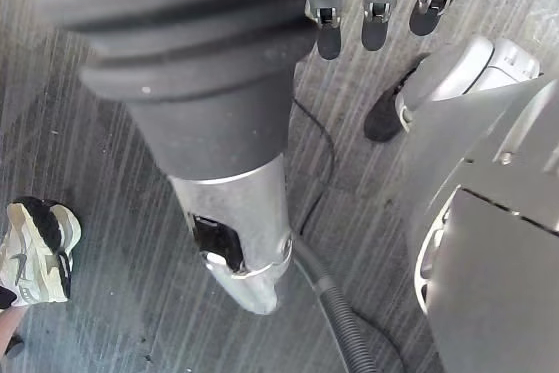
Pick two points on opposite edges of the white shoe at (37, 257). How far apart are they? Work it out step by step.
Physical span ≈ 23.2 cm
Endpoints: (29, 304), (47, 201)
Span in pixels = √((47 − 29)² + (304 − 201)²) = 105 px
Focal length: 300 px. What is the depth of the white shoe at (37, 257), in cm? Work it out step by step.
Depth = focal length × physical span / span in pixels = 300 × 23.2 / 105 = 66.3 cm
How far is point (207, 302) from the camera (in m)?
0.729
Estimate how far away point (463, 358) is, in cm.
9.4
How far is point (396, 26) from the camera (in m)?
0.570
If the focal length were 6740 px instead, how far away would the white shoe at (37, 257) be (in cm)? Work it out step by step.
Depth = focal length × physical span / span in pixels = 6740 × 23.2 / 105 = 1489.2 cm
